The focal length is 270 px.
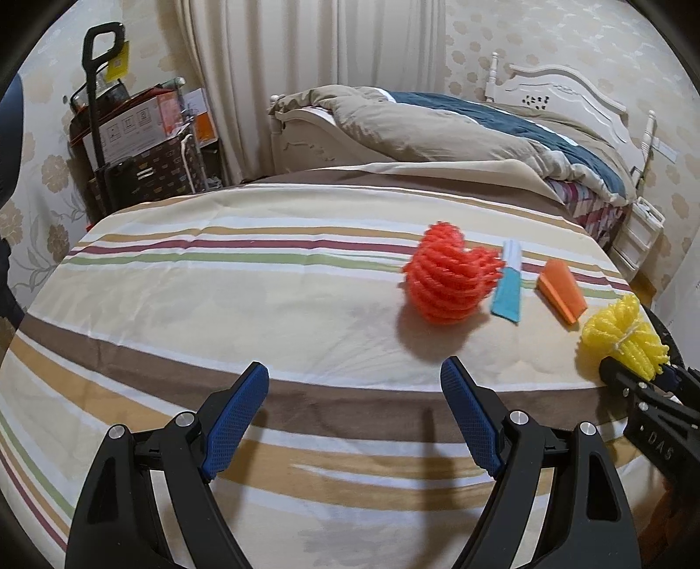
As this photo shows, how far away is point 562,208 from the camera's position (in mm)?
285

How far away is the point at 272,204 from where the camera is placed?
26.8 cm

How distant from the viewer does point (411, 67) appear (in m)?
1.571

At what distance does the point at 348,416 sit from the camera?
0.123m

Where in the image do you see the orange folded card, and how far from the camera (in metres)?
(562,291), 0.167 metres

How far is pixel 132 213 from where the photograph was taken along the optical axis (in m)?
0.281

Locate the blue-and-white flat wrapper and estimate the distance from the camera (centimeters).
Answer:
(508, 289), 17.7 centimeters

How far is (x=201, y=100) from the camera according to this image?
1.022m

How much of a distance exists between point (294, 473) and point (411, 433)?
0.193 feet

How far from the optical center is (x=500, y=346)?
14.9 centimetres

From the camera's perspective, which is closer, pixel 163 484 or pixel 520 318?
pixel 163 484

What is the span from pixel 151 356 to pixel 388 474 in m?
0.160

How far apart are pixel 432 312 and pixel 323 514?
11.8 centimetres

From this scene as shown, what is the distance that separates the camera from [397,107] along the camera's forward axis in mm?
527

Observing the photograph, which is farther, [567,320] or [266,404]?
[567,320]

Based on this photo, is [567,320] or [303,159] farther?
[303,159]

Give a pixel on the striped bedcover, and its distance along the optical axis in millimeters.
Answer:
[219, 306], 172 millimeters

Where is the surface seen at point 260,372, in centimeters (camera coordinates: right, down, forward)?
(-4.0, 3.4, 10.9)

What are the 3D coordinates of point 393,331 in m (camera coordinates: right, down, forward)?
(0.025, 0.022, 0.160)

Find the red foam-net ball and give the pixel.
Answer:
(451,282)

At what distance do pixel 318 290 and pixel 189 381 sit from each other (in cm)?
10.4
